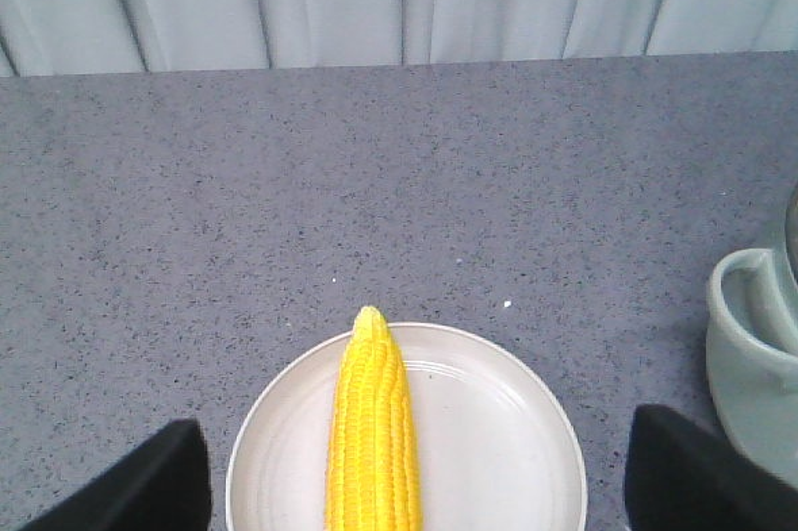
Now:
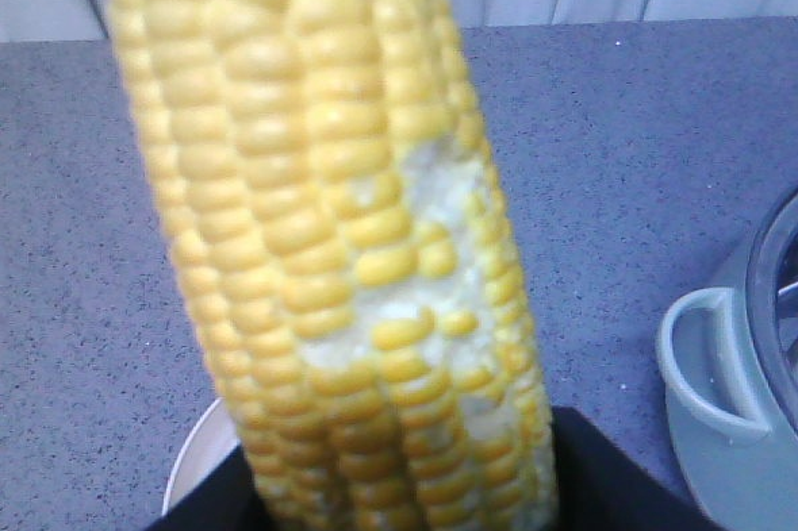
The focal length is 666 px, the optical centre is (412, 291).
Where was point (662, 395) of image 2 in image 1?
[701, 374]
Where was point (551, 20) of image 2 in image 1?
[562, 55]
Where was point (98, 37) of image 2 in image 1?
[139, 70]
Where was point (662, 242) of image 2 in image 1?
[684, 241]
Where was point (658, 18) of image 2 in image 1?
[660, 52]
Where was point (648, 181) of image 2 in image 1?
[666, 189]
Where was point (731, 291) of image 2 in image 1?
[770, 251]
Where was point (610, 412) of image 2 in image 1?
[652, 392]
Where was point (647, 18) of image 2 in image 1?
[650, 52]
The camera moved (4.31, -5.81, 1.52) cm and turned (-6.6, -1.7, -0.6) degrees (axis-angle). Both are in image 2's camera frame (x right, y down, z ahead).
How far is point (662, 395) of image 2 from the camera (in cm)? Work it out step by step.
Same point in image 1: (701, 374)
Lens distortion: small
Without the rotation = (701, 374) rotated by (6.6, 1.7, 0.6) degrees = (722, 301)
Disparity in y = 301 - 395 = -94 px
Pixels from centre = 301 - 291 = 10 px
Depth = (focal length · move down - pixels from centre · move ahead) / disparity = (666 · (-5.81) - 10 · 1.52) / (-94) = (-3869.46 - 15.2) / (-94) = -3884.66 / (-94) = 41.3 cm
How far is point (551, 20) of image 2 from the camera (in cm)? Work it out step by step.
Same point in image 1: (562, 55)
Lens distortion: small
Without the rotation = (562, 55) rotated by (6.6, 1.7, 0.6) degrees = (594, -36)
Disparity in y = -36 - 20 = -56 px
Pixels from centre = -36 - 291 = -327 px
Depth = (focal length · move down - pixels from centre · move ahead) / disparity = (666 · (-5.81) - (-327) · 1.52) / (-56) = (-3869.46 - (-497.04)) / (-56) = -3372.42 / (-56) = 60.2 cm
